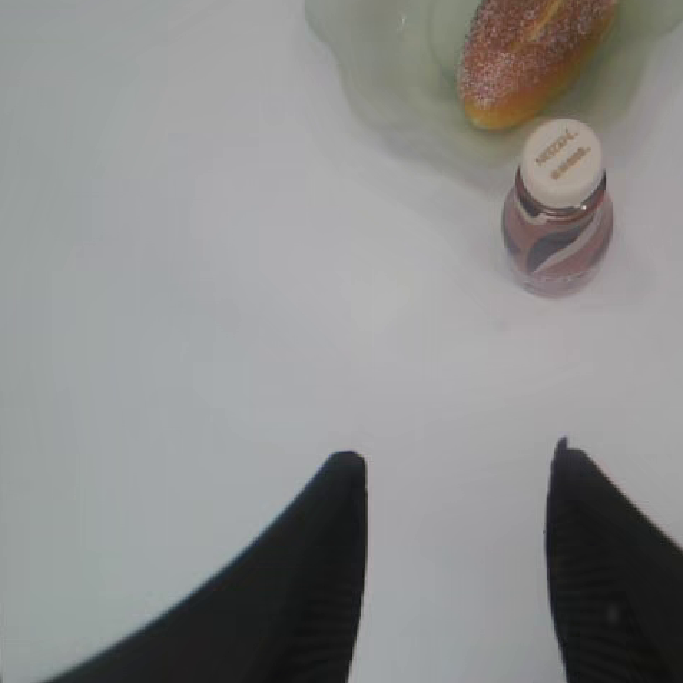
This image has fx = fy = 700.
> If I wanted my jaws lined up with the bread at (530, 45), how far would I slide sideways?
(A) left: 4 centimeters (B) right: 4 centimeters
B
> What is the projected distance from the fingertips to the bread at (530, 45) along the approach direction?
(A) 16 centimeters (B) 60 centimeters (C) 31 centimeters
C
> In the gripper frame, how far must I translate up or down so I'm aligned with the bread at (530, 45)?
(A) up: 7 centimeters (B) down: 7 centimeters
A
